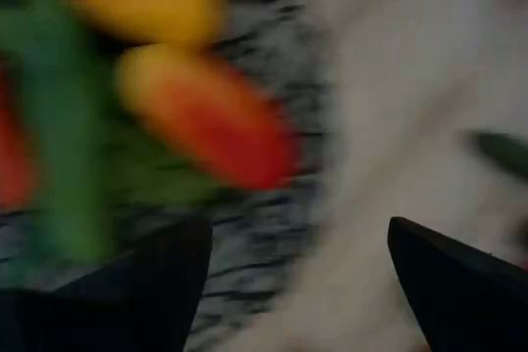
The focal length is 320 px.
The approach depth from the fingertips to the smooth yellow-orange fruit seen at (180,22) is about four inches.
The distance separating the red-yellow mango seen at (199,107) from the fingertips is four inches.
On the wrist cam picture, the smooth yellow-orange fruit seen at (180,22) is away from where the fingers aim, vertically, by three inches up.
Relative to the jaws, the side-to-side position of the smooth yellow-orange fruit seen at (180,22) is three inches to the left.
